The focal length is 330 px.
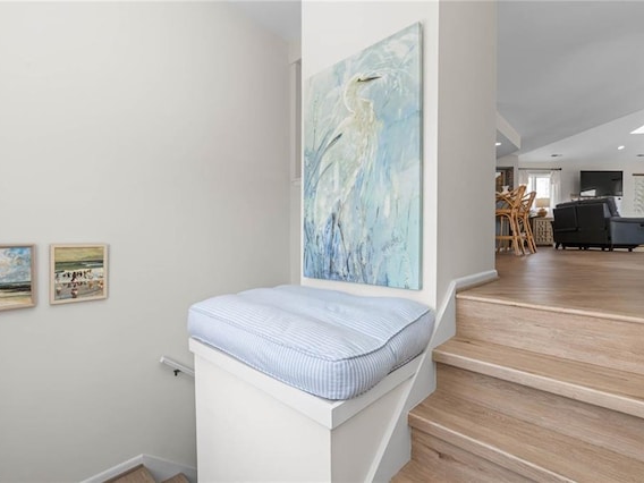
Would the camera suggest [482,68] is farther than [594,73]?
No

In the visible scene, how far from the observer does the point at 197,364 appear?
1.40 meters

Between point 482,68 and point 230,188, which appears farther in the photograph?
point 230,188

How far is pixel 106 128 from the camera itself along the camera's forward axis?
1.93 m

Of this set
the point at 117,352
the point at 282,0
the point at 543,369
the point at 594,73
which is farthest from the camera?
the point at 594,73

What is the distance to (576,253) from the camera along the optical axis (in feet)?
16.1

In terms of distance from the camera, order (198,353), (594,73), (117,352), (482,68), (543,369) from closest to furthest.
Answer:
(543,369) < (198,353) < (482,68) < (117,352) < (594,73)

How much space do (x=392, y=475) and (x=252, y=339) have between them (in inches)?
25.1

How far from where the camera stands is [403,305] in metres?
1.24

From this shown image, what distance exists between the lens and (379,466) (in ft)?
3.35

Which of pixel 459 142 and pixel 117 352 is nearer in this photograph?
pixel 459 142

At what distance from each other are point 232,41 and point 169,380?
8.30 ft

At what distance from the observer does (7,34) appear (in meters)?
1.61

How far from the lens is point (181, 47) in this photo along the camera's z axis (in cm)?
226

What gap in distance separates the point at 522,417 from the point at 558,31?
3.24 metres

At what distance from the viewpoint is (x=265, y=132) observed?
280 centimetres

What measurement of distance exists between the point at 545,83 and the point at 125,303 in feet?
15.7

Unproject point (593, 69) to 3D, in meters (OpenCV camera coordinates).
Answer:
(2.93, -1.86, 3.63)

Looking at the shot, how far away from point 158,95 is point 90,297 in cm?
132

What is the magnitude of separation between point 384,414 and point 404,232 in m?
0.66

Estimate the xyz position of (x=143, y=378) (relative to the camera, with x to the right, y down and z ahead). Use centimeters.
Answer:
(-114, 87, 212)

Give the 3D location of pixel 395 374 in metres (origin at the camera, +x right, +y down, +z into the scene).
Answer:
(0.24, 0.44, 1.09)

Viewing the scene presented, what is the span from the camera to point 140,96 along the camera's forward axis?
207 centimetres
